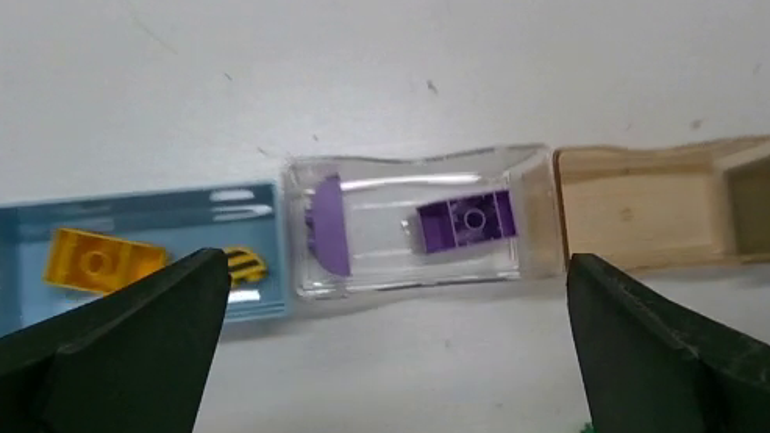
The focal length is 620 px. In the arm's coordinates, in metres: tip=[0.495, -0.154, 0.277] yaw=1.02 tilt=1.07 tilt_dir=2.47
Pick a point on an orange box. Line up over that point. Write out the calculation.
Orange box: pixel (89, 261)
Going straight down, the gripper lands at: (328, 290)
Error right in the image ≈ -0.136 m
Error up in the image ≈ 0.014 m
Image right, in the arm's axes = (cos(yaw), sin(yaw)) = (cos(1.02), sin(1.02)) = (0.523, 0.852)
Image up, in the arm's axes = (-sin(yaw), cos(yaw)) = (-0.852, 0.523)
Move = error right × image right + error up × image up = -0.136 × (0.523, 0.852) + 0.014 × (-0.852, 0.523) = (-0.083, -0.109) m
Goal = tip + move = (0.495, -0.154) + (-0.083, -0.109) = (0.412, -0.263) m
Length of the move = √((-0.083)² + (-0.109)²) = 0.137 m
Already lined up (within 0.02 m)? 0.137 ≥ 0.02, so no
